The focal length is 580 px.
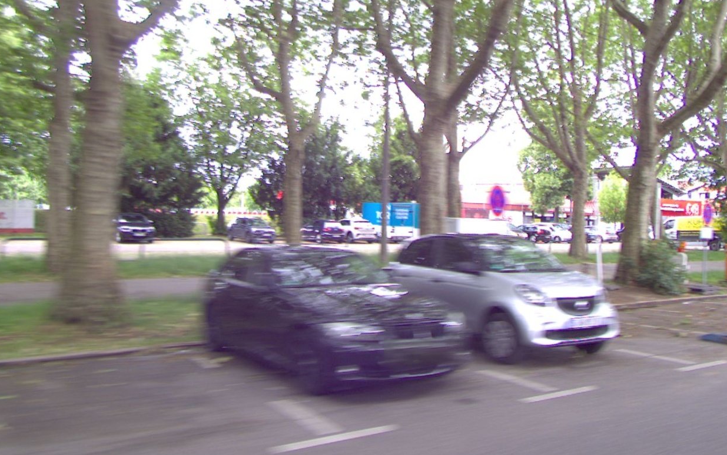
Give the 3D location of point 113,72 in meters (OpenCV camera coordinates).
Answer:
(-3.90, -2.32, 8.85)

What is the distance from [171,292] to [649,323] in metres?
8.78

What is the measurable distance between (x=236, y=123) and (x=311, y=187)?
6.82 meters

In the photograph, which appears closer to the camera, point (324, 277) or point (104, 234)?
point (324, 277)

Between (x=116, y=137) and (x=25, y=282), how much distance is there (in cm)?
601

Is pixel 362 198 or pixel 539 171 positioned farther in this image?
pixel 539 171

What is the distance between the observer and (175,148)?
34319 millimetres

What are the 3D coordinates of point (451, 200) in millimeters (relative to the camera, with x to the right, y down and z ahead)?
(3324, -1003, 22217)

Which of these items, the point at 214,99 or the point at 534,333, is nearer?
the point at 534,333

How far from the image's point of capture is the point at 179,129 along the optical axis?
39.3 meters

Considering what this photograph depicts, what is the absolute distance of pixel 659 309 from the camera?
39.3 feet

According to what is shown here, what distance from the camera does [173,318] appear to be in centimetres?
946

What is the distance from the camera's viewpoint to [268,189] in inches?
1577

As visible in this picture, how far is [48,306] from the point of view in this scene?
8.56 meters

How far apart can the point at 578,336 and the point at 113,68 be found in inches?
300

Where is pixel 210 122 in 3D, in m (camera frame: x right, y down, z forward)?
(-10.53, -6.93, 39.24)

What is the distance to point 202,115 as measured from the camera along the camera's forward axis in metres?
37.1

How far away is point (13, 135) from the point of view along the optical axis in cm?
3123

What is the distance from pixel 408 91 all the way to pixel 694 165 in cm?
3458

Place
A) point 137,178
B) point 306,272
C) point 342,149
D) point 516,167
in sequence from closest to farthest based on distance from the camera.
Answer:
point 306,272, point 137,178, point 342,149, point 516,167

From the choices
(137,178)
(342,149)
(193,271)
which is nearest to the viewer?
(193,271)

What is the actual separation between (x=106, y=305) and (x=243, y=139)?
96.6 ft

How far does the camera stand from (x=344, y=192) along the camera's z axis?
4151 centimetres
